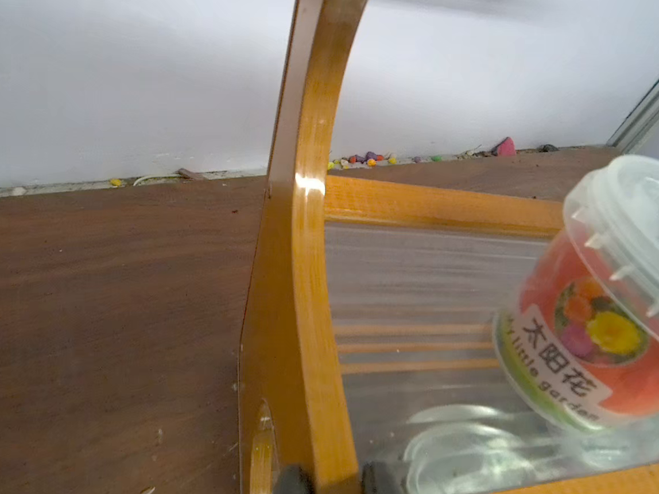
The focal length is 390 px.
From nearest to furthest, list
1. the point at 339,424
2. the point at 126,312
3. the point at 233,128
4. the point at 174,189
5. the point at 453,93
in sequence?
the point at 339,424
the point at 126,312
the point at 174,189
the point at 233,128
the point at 453,93

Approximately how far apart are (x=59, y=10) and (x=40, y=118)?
83 mm

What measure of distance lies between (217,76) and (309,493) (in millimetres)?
353

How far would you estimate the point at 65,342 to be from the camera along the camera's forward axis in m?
0.253

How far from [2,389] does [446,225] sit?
27.1 centimetres

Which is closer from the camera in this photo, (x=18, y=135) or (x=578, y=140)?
(x=18, y=135)

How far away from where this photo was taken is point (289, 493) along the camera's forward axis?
81 mm

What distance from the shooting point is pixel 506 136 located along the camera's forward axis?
623mm

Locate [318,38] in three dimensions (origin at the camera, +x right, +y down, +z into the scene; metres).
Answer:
(-0.003, -0.050, 0.102)

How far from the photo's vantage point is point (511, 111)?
1.911ft

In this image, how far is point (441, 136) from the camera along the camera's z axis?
55.4 centimetres

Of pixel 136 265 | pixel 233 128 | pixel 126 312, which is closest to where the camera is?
pixel 126 312

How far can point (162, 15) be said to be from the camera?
0.311 meters

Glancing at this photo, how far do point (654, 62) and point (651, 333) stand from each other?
30.82 inches

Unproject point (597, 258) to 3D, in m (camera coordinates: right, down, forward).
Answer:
(0.071, 0.003, 0.103)

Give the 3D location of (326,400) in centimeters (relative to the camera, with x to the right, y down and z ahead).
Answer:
(-0.1, 3.4, 9.1)

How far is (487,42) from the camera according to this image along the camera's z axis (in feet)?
1.549

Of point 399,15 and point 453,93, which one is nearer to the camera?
point 399,15

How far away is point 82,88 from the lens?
1.045 feet

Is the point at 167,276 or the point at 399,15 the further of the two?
the point at 399,15

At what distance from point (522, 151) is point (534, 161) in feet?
0.191

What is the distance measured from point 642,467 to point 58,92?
0.414 meters

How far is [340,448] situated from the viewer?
0.279 feet
